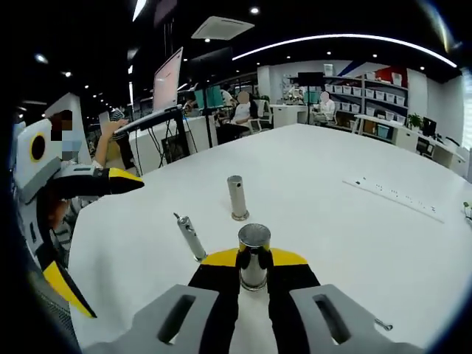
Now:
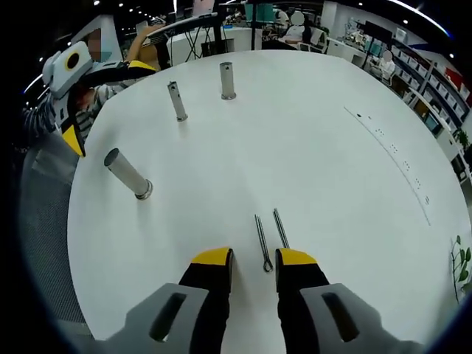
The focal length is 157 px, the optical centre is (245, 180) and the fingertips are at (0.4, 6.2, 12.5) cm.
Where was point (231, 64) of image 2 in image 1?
[241, 180]
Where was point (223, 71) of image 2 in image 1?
[233, 189]
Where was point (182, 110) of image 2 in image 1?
[201, 250]
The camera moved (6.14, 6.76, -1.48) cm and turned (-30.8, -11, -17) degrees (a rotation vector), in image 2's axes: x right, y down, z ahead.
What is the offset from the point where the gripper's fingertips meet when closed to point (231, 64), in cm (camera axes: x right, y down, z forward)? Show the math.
Same point in image 1: (241, 180)
Lens distortion: large, but it mostly cancels out here
Corrected for the turn = (241, 180) rotated by (30.8, 11, 17) degrees = (288, 90)
Disparity in x = 288 - 231 = 57 px
Pixels from centre = 288 - 245 = 43 px
Depth = (focal length × move right - pixels from centre × move ahead) / disparity = (157 × 6.14 - 43 × (-1.48)) / 57 = (963.98 - (-63.64)) / 57 = 1027.62 / 57 = 18.0 cm
Right of the camera ≈ -2.1 cm
Down from the camera ≈ -16.7 cm
From the fingertips = (right, down, depth) - fingertips = (-2.1, -16.7, 18.0) - (0.4, 6.2, 12.5) = (-2.5, -22.9, 5.5) cm
Would the fingertips close on that exact spot? no
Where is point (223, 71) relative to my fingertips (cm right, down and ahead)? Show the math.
Same point in image 1: (233, 189)
Lens distortion: too large to triangulate
Estimated depth ≈ 19.6 cm
Right of the camera ≈ -3.4 cm
Down from the camera ≈ -16.6 cm
From the fingertips = (right, down, depth) - fingertips = (-3.4, -16.6, 19.6) - (0.4, 6.2, 12.5) = (-3.8, -22.8, 7.1) cm
Would the fingertips close on that exact spot? no
